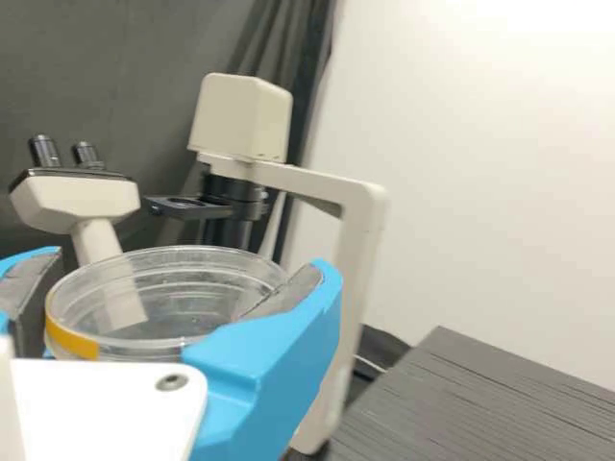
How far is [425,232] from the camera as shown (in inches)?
35.92

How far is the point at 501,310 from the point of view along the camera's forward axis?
33.37 inches

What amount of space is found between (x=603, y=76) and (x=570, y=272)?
0.346 meters

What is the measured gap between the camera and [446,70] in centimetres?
87.2

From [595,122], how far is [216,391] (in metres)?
0.887

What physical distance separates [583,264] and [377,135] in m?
0.466

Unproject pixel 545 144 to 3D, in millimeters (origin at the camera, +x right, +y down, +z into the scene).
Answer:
(435, -156, 796)

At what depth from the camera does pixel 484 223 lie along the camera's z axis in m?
0.854

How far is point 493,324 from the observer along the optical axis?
33.70 inches

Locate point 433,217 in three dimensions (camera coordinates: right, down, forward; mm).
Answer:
(263, -25, 901)

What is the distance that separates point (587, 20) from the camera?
756 mm

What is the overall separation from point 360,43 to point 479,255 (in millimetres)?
519

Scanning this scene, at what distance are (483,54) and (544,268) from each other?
42.3 cm

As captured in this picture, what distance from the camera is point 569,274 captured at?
78.9 cm

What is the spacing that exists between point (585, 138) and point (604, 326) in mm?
333

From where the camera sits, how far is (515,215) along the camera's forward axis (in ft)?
2.710

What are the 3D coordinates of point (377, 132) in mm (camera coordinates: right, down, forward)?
(153, -214, 948)

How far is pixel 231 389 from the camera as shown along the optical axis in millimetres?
69
